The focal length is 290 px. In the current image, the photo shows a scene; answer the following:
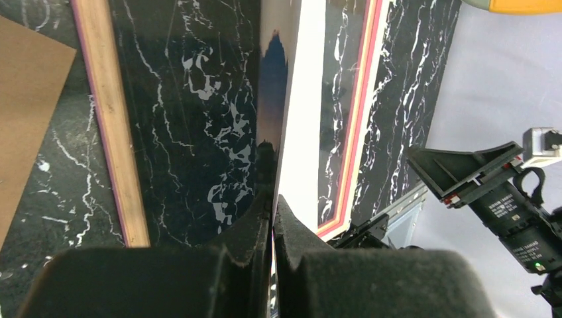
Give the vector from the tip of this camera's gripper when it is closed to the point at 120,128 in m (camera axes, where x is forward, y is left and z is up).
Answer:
(0.058, 0.111, 0.042)

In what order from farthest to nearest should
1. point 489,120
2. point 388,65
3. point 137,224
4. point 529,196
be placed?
point 489,120
point 388,65
point 529,196
point 137,224

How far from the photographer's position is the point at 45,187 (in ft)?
0.676

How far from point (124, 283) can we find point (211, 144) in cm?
26.1

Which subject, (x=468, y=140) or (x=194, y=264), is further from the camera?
(x=468, y=140)

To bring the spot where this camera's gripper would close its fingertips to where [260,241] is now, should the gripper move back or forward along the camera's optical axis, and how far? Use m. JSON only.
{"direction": "back", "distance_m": 0.068}

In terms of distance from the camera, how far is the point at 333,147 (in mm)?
420

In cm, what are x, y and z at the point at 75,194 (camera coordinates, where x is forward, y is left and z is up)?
(22.0, 15.6, -2.5)

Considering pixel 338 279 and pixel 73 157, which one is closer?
pixel 338 279

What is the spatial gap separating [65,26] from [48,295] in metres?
0.215

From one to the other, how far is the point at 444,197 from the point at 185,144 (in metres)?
0.319

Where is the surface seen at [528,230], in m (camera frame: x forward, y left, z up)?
(0.339, -0.302, -0.083)

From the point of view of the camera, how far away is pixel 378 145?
0.509 m

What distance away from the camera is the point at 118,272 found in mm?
31

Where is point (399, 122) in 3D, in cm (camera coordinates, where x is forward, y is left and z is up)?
(52.8, -22.8, 7.3)

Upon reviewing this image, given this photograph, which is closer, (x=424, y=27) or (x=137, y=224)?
(x=137, y=224)

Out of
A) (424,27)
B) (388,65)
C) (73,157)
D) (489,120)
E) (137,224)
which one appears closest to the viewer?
(73,157)

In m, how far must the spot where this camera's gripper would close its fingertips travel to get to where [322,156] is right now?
0.272

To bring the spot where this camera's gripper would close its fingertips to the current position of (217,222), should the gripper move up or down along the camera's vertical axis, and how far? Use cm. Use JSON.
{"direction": "down", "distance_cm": 5.2}

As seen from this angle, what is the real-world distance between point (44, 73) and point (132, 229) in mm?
132

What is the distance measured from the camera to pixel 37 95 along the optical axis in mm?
184

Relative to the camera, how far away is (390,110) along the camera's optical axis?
0.491 meters

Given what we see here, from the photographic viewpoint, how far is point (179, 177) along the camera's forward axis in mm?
275

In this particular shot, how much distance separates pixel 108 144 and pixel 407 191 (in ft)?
2.151

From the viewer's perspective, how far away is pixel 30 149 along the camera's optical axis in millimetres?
191

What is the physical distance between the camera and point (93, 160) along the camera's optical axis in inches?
8.67

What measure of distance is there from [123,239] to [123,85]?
135 millimetres
